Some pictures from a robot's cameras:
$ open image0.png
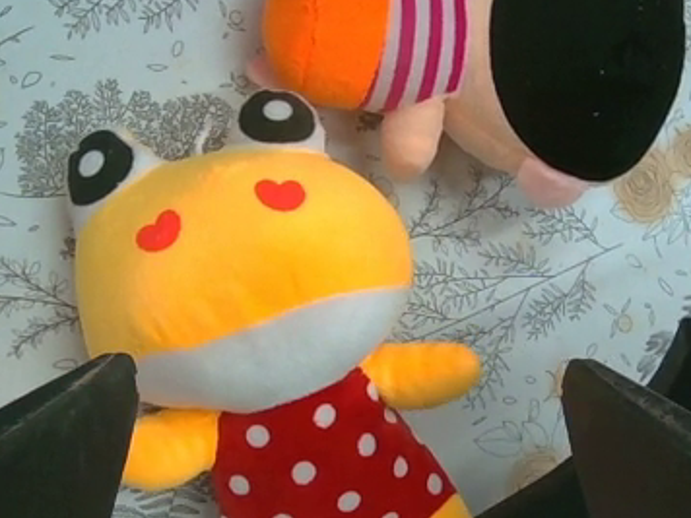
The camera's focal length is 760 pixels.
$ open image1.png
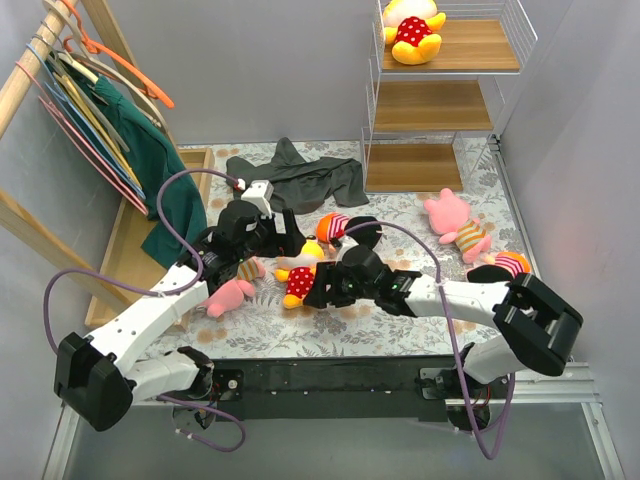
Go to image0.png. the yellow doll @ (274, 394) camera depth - 0.247 metres
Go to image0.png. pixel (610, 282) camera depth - 0.390 metres
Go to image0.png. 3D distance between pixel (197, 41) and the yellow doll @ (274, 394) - 0.162 metres
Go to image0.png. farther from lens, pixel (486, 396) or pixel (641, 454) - pixel (486, 396)
